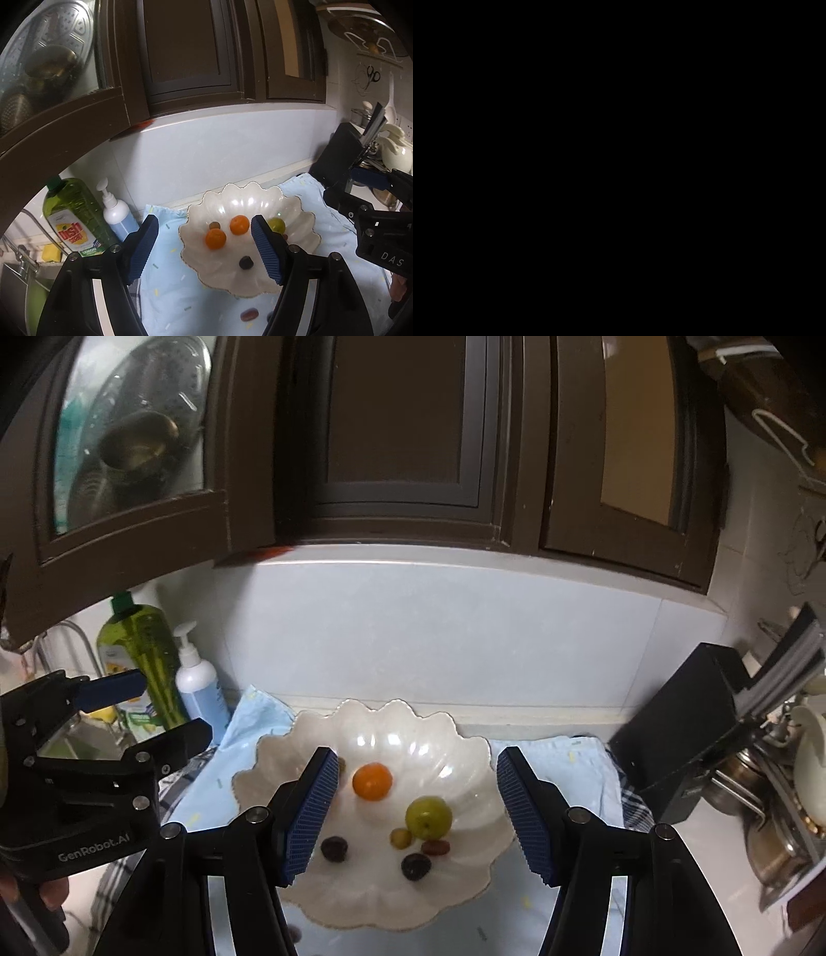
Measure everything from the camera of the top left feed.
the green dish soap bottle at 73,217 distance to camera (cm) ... 19.5
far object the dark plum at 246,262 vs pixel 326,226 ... pixel 326,226
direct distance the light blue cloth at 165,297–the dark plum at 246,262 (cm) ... 16.9
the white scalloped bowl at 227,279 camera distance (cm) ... 24.3
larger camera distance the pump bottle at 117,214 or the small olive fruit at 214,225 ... small olive fruit
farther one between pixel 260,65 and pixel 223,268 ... pixel 260,65
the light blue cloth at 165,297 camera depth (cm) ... 23.0
